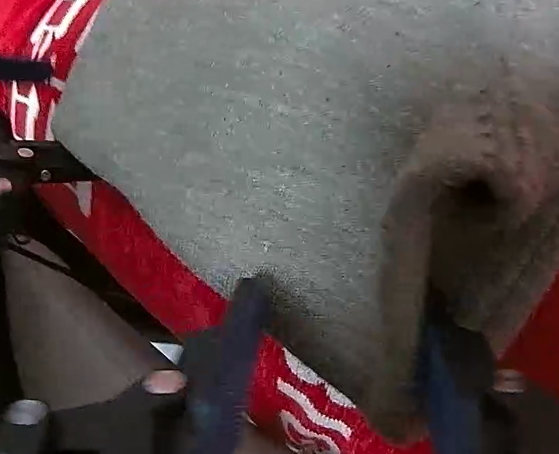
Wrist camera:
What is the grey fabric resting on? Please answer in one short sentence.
The grey fabric is resting on a red cloth with a white pattern.
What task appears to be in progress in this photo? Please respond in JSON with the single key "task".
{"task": "handling or folding a piece of fabric"}
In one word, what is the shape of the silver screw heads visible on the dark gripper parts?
Round
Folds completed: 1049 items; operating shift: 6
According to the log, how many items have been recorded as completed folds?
1049 items
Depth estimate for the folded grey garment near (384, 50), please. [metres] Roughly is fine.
Approximately 0.11 m.
